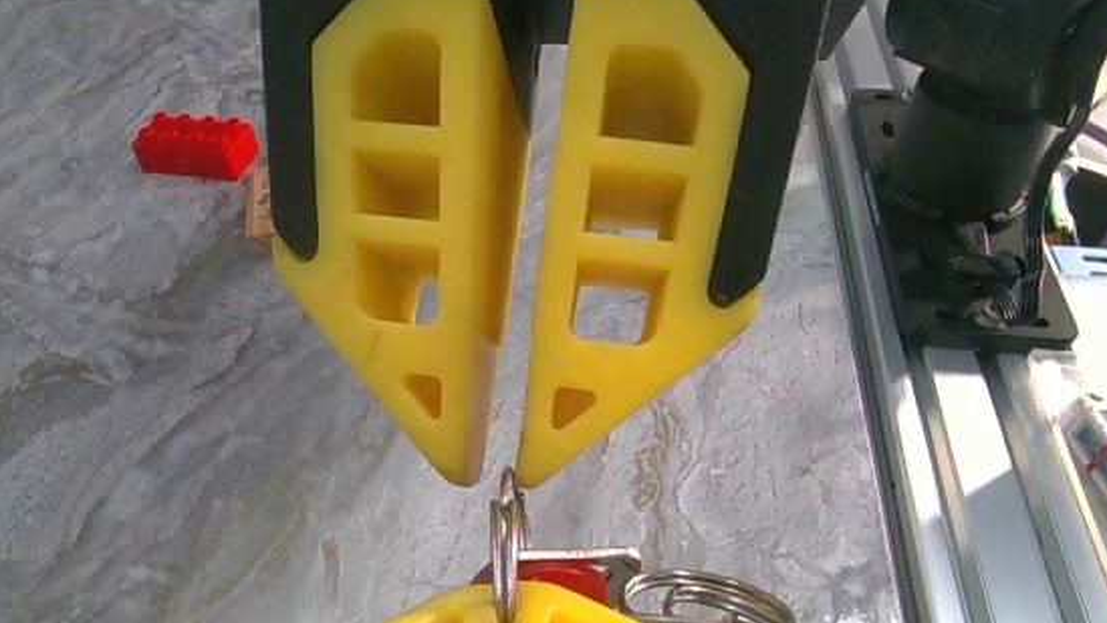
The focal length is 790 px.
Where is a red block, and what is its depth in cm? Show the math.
Location: (208, 148)
Opposite edges: (194, 176), (198, 117)
Size in the image = sqrt((198 - 194)^2 + (176 - 117)^2) = 59 px
Real size: about 3.4 cm
Depth = focal length * real size / size in the image = 790 * 3.4 / 59 = 45.5 cm
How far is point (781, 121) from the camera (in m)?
0.085
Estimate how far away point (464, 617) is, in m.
0.082
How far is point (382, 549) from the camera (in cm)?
29.0
